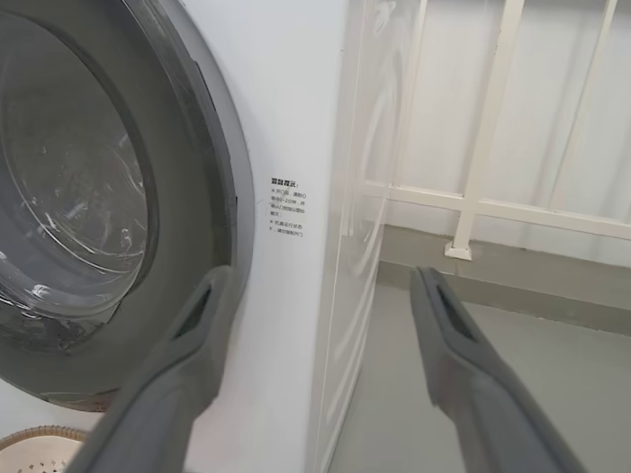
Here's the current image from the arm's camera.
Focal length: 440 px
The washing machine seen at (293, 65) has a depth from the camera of 309 millimeters.
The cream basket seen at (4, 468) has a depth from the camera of 527 millimeters.
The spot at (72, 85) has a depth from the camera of 412 millimeters.
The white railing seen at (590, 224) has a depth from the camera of 1104 millimeters.
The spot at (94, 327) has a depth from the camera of 444 millimeters.
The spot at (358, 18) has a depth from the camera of 301 millimeters.
